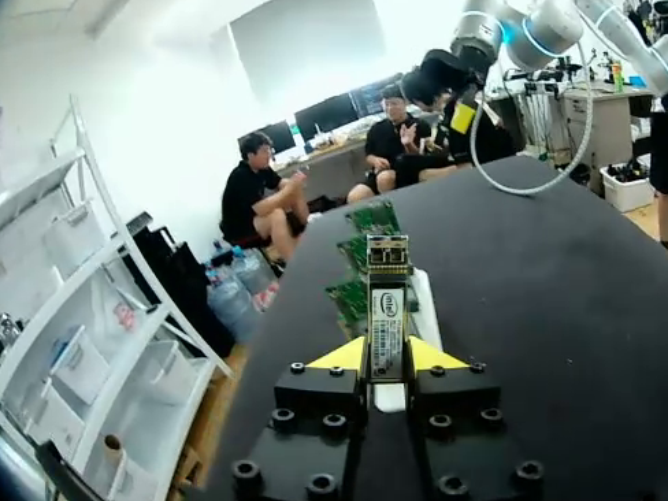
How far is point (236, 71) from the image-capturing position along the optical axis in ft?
9.107

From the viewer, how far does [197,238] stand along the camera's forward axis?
2.285 m

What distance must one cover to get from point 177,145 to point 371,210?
2.536 meters

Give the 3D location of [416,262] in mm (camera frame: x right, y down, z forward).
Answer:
(142, 21, 482)

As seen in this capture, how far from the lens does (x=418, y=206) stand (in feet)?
2.175

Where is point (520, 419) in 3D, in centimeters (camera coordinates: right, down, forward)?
(16.3, 16.4, 19.2)

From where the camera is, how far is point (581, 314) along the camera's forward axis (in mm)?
238

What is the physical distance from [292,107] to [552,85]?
255.3cm

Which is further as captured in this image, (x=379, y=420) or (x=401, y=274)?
(x=379, y=420)

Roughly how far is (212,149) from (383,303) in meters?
3.049

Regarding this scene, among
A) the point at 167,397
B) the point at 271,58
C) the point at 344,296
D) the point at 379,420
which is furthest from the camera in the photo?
the point at 271,58

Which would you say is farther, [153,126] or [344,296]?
[153,126]

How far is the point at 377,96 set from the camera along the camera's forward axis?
8.381ft

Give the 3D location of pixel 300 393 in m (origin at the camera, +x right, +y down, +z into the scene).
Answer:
(-0.011, 0.041, 0.076)

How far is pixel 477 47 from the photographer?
0.359 metres

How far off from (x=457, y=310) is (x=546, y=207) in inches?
11.63

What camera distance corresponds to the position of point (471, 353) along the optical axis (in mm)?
284

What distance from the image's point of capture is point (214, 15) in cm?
215.5

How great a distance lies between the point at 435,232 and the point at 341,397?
1.653 feet

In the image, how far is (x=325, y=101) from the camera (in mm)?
2613

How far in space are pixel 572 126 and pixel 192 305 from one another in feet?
9.275

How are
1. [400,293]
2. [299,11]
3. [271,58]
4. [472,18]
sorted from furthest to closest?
1. [271,58]
2. [299,11]
3. [472,18]
4. [400,293]

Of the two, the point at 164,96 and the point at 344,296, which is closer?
the point at 344,296
